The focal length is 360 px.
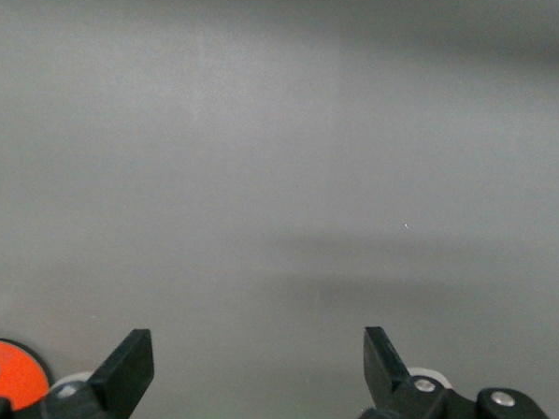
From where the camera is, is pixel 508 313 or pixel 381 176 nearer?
pixel 381 176

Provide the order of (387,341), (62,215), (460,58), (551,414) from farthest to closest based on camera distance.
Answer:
(551,414), (62,215), (460,58), (387,341)

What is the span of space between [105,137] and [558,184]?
735mm

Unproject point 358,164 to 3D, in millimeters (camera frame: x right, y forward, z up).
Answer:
(126, 578, 72)

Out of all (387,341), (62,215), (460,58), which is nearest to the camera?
(387,341)

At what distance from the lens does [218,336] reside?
62.6 centimetres

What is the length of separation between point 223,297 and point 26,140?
40.1 centimetres

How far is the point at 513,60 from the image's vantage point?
55.3cm

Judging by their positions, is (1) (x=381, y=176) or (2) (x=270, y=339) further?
(2) (x=270, y=339)

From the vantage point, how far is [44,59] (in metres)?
0.549

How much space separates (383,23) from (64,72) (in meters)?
0.490

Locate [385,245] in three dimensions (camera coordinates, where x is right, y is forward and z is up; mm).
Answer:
(177, 601, -60)

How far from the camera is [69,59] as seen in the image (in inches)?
21.61

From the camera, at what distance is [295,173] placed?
0.580 m

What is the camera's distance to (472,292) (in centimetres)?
61.6

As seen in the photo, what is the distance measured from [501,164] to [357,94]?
0.261m

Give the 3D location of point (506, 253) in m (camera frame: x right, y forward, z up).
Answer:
(0.384, 0.605, -0.075)

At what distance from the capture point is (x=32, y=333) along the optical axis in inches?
24.54

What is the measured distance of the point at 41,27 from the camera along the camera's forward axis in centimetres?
54.2

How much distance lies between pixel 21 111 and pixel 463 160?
698 millimetres

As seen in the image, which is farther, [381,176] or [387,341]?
[381,176]

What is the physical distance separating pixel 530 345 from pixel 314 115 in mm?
557

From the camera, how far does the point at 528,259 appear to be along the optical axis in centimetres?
60.7
